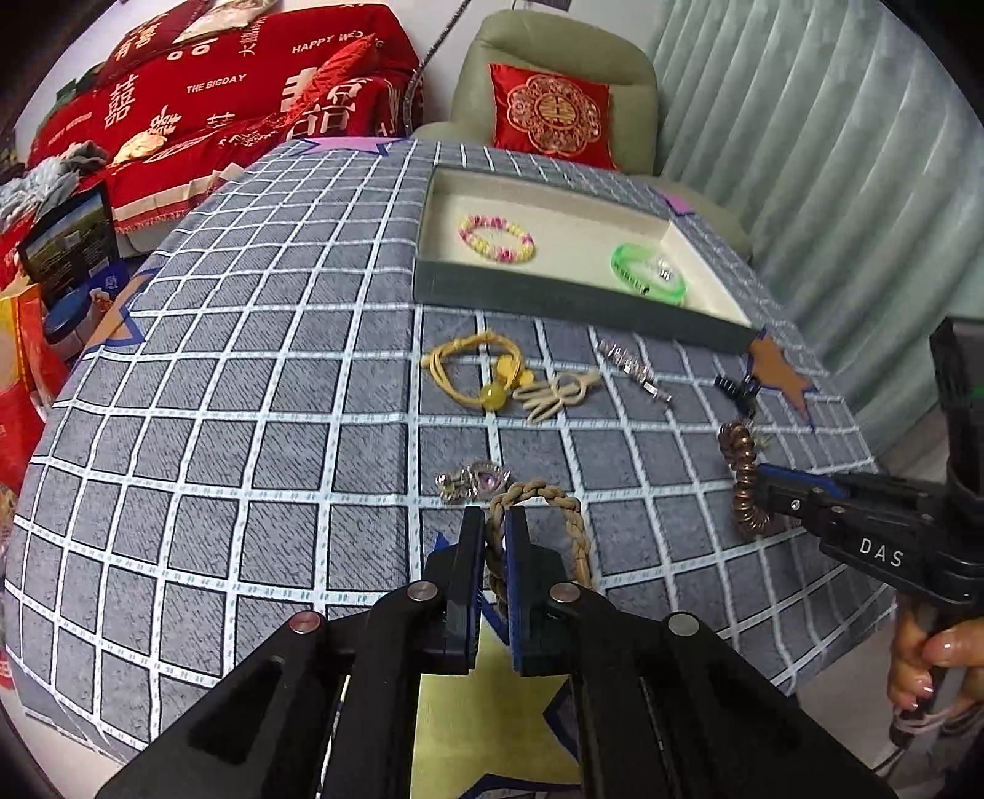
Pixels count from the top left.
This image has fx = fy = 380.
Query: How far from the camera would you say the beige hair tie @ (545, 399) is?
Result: 20.7 cm
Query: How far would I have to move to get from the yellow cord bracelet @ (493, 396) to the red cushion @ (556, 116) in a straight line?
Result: 116.7 cm
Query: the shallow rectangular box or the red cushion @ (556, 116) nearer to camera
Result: The shallow rectangular box
